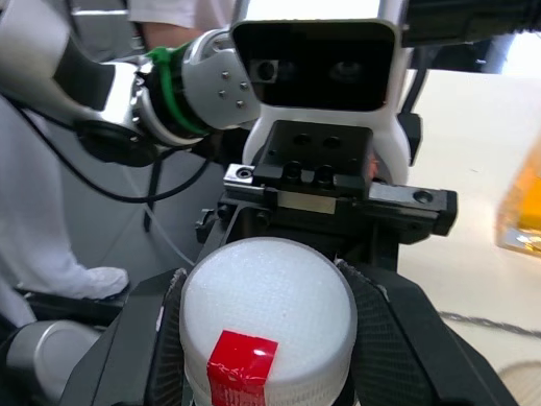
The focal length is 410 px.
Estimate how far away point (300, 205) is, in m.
0.14
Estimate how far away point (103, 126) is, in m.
0.29
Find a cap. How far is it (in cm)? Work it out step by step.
Location: (270, 313)
Edge pixels: (180, 335), (354, 335)
Span in the image = 354 − 180 = 174 px
Real span ≈ 3.5 cm
Depth = focal length × real span ÷ span in the image = 410 × 3.5 ÷ 174 = 8.2 cm
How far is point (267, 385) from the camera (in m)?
0.07
